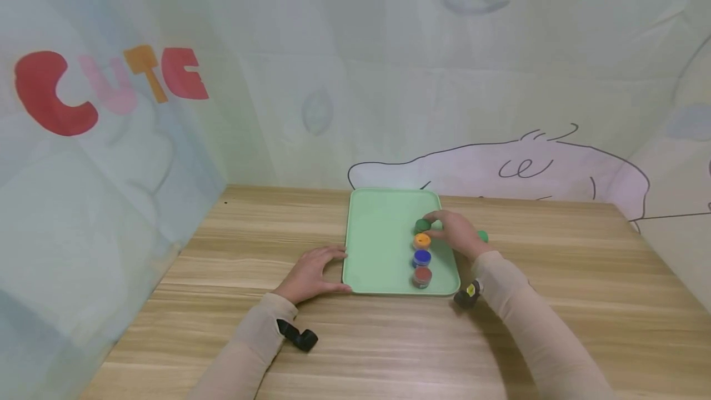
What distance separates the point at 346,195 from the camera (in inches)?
26.98

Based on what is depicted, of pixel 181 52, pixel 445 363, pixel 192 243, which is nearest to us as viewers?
pixel 445 363

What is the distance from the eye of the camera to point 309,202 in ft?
2.185

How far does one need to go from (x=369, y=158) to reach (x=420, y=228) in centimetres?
21.4

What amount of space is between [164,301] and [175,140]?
0.320m

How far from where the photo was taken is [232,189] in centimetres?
67.3

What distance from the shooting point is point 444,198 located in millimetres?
711

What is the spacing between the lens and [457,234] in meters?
0.501

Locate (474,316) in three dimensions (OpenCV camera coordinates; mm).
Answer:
(186, 221, 465)

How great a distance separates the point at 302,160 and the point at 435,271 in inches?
15.68

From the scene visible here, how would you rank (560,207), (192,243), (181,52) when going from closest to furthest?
1. (181,52)
2. (192,243)
3. (560,207)

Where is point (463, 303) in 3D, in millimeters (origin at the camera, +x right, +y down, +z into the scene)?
(166, 196, 466)

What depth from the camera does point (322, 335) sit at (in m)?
0.432

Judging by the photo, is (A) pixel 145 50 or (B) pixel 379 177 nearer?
(A) pixel 145 50

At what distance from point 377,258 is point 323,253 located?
0.111m

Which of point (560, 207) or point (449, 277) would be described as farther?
point (560, 207)

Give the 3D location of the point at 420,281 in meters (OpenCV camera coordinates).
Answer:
(0.099, 0.166, 0.498)

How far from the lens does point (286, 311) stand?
420 millimetres

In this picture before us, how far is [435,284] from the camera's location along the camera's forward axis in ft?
1.660

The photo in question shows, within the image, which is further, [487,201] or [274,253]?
[487,201]

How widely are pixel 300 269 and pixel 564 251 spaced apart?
0.537 metres

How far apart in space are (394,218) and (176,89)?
0.519 metres

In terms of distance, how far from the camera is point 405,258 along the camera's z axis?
542 millimetres
